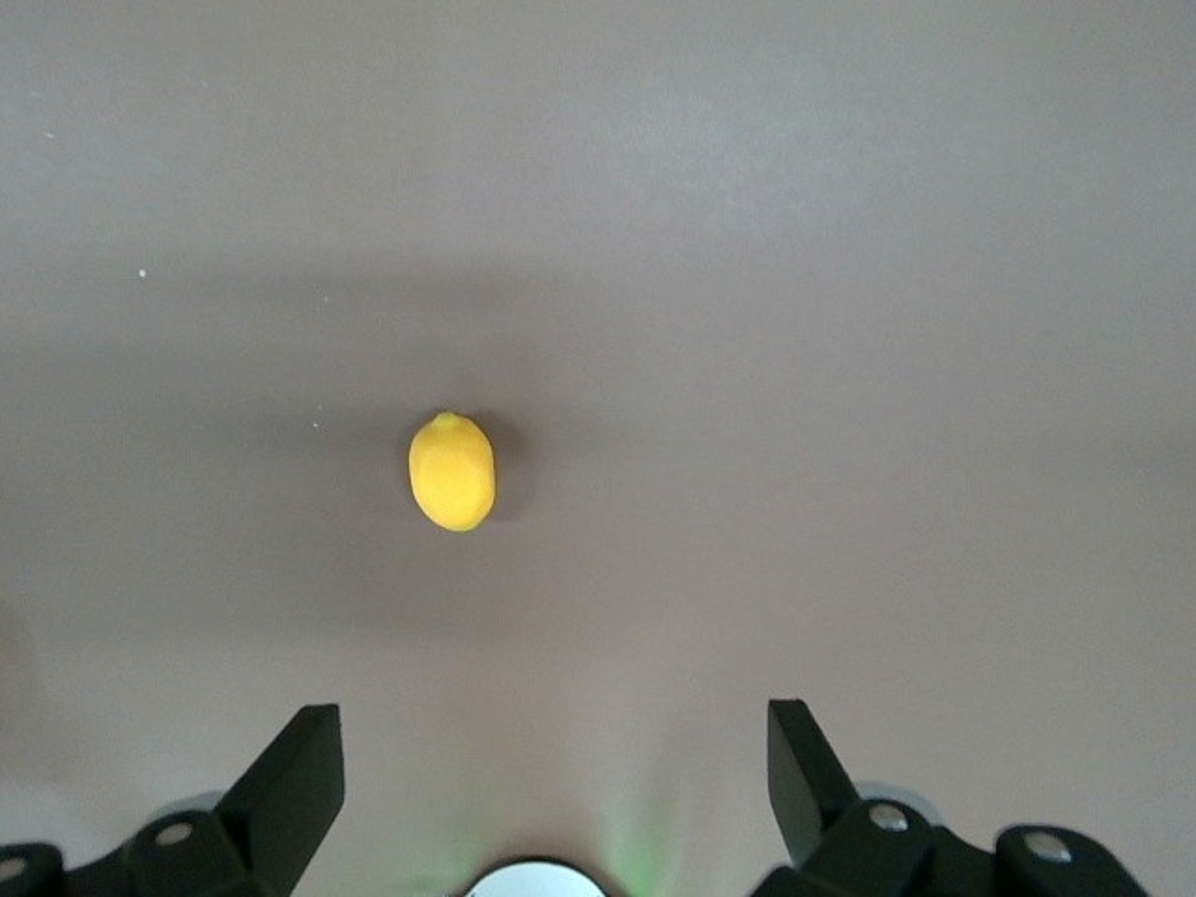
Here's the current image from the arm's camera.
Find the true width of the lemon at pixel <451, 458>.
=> 0.062 metres
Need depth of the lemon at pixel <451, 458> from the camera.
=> 0.521 metres
